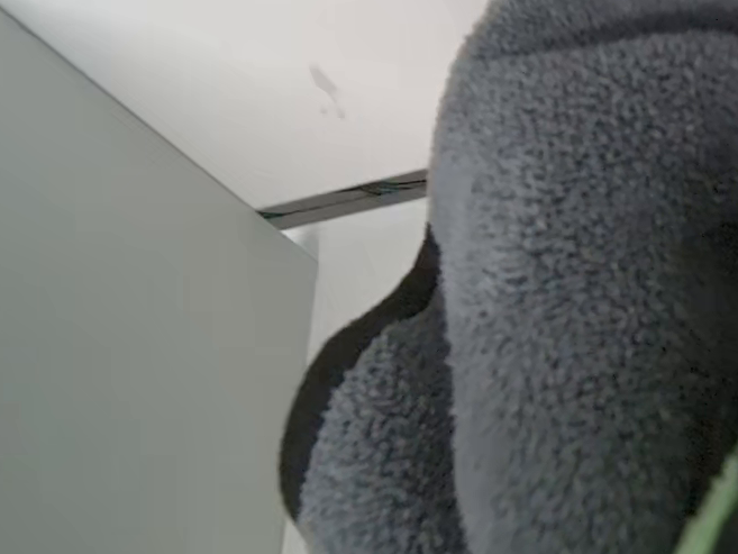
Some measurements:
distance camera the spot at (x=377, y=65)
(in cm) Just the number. 16.4
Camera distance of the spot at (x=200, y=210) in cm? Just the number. 20.7
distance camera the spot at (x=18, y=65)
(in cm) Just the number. 17.4
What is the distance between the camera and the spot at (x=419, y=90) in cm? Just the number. 16.8
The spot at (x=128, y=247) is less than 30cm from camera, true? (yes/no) Yes.
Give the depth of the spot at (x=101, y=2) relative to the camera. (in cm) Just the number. 16.4
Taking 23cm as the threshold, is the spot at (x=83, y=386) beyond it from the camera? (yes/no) No.
